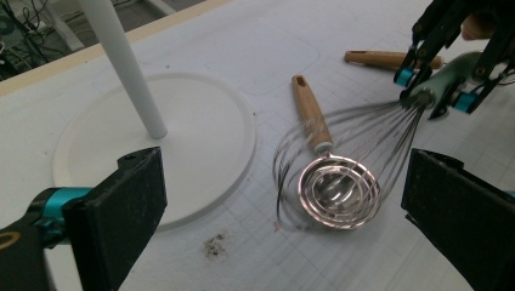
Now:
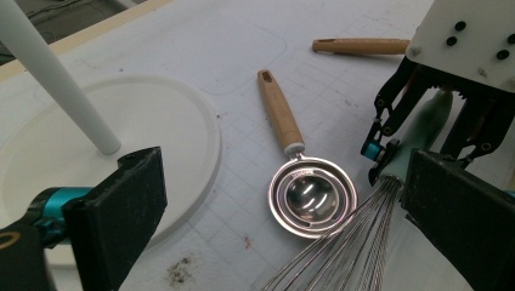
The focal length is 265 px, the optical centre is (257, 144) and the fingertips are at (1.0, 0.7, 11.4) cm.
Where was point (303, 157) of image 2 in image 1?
[331, 155]
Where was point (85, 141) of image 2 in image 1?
[137, 125]
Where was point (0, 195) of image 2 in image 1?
[66, 165]
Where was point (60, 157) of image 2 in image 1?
[114, 137]
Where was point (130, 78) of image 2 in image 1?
[176, 74]
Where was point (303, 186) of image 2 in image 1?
[330, 181]
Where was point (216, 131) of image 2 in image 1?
[252, 127]
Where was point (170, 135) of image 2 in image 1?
[211, 127]
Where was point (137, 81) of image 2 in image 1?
[182, 78]
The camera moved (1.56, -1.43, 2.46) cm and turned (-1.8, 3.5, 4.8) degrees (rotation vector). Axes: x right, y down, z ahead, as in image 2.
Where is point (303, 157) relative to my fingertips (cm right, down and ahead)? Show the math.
Match in image 1: (331, 155)
Lens distortion: small
Without the rotation = (331, 155) rotated by (1.8, -3.5, -4.8) degrees = (314, 141)
Shift in y = 141 - 157 = -16 px
Pixels from centre = 141 - 144 = -3 px
Depth = (focal length * move down - pixels from centre * move ahead) / shift = (265 * (-1.43) - (-3) * 2.46) / (-16) = (-378.95 - (-7.38)) / (-16) = -371.57 / (-16) = 23.2 cm
Right of the camera = (x - centre x) * depth / focal length = (303 - 257) * 23.2 / 265 = 4.0 cm
Down from the camera = (y - centre y) * depth / focal length = (157 - 144) * 23.2 / 265 = 1.1 cm
Offset = (right, down, depth) - fingertips = (4.0, 1.1, 23.2) - (1.0, 0.7, 11.4) = (3.0, 0.4, 11.8) cm
Between the fingers? no
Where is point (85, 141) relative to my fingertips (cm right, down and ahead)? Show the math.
Match in image 1: (137, 125)
Lens distortion: small
Without the rotation = (137, 125) rotated by (1.8, -3.5, -4.8) degrees = (115, 127)
Shift in x = 115 - 85 = 30 px
Pixels from centre = 115 - 257 = -142 px
Depth = (focal length * move right - pixels from centre * move ahead) / shift = (265 * 1.56 - (-142) * 2.46) / 30 = (413.4 - (-349.32)) / 30 = 762.72 / 30 = 25.4 cm
Right of the camera ~ -16.7 cm
Down from the camera ~ -0.4 cm
Offset = (right, down, depth) - fingertips = (-16.7, -0.4, 25.4) - (1.0, 0.7, 11.4) = (-17.7, -1.1, 14.0) cm
Between the fingers? no
